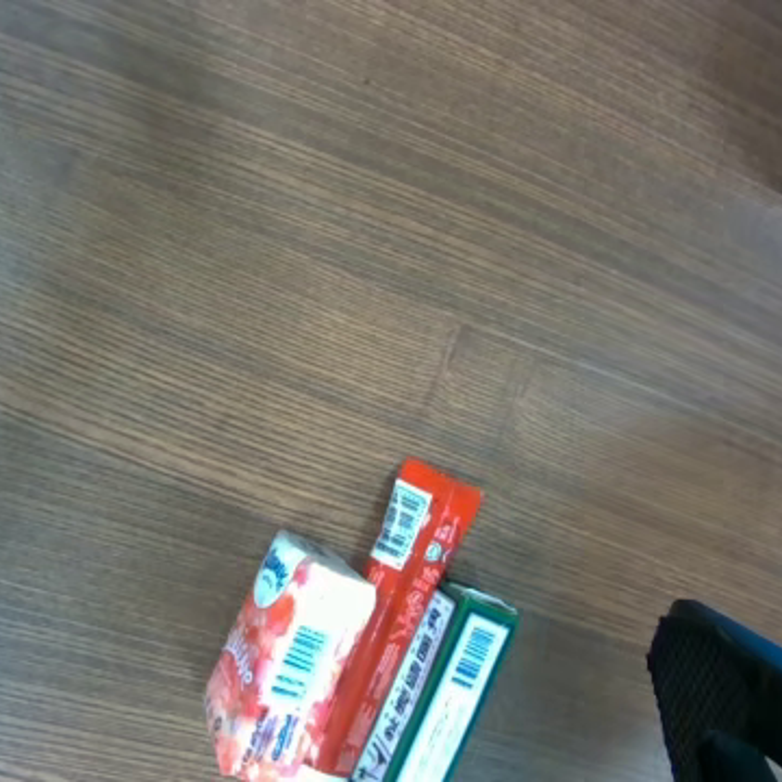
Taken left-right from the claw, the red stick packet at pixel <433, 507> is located 5 centimetres right.
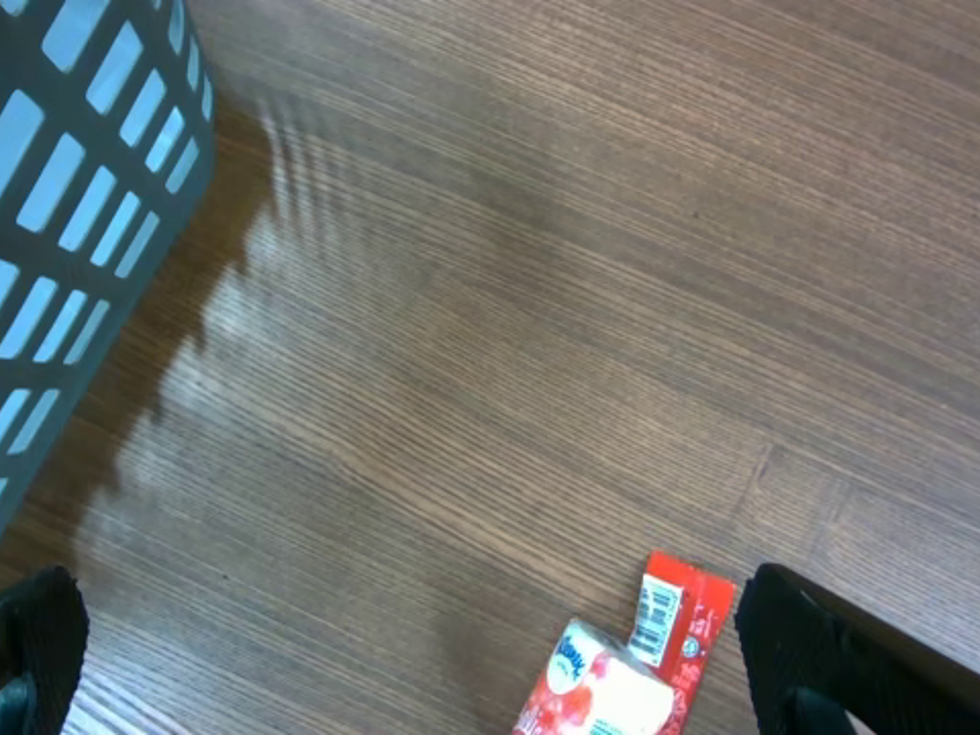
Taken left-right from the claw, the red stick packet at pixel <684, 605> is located 11 centimetres right.
